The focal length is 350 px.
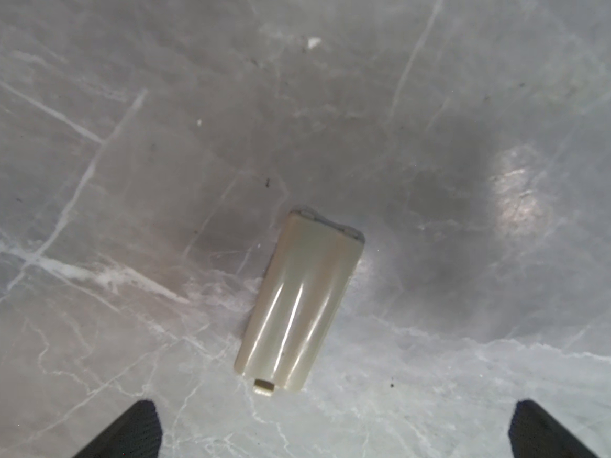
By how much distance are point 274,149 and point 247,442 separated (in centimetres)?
11.7

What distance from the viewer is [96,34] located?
9.3cm

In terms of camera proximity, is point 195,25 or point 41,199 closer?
point 195,25

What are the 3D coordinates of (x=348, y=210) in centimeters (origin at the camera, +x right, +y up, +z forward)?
(1.3, 0.5, 10.0)

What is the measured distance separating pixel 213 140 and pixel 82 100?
0.119 feet

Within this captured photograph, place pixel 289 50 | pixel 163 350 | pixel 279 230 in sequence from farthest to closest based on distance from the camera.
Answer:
pixel 163 350
pixel 279 230
pixel 289 50

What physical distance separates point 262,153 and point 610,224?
0.097 m

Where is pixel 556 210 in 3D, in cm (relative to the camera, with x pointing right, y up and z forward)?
(6.8, 0.5, 8.9)

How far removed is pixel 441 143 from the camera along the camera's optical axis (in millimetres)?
88

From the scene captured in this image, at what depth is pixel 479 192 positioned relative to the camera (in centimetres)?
9.1

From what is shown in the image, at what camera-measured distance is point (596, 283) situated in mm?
96

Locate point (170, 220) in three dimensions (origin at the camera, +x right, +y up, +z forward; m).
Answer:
(-0.040, 0.003, 0.112)

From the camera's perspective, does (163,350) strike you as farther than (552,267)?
Yes

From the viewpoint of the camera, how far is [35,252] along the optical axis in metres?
0.127

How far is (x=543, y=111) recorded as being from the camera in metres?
0.080

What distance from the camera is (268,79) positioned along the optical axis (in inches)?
3.53

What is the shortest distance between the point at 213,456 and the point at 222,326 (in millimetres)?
68

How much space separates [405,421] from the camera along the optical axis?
0.132 m

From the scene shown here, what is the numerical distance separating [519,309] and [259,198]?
0.085 meters

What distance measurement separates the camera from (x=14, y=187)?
0.117 m

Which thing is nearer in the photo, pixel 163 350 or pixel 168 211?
pixel 168 211

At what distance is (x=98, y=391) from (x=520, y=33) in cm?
18.3

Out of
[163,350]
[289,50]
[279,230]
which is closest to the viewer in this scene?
[289,50]
